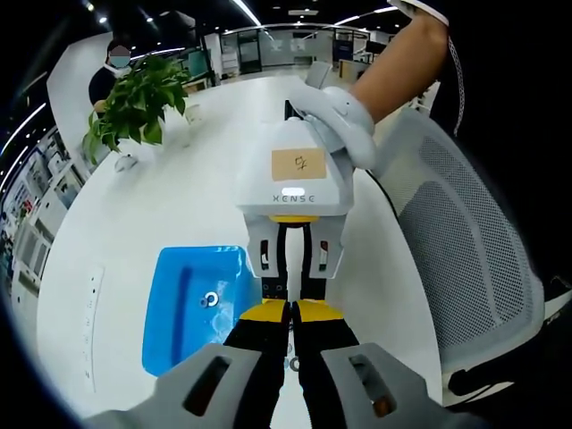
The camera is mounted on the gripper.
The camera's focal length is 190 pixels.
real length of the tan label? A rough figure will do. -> The estimate for the length of the tan label is 25 millimetres.
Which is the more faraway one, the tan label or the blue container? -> As for the tan label and the blue container, the farther away is the blue container.
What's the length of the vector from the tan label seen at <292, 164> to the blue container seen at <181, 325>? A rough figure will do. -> The direct distance between the tan label seen at <292, 164> and the blue container seen at <181, 325> works out to 244 millimetres.
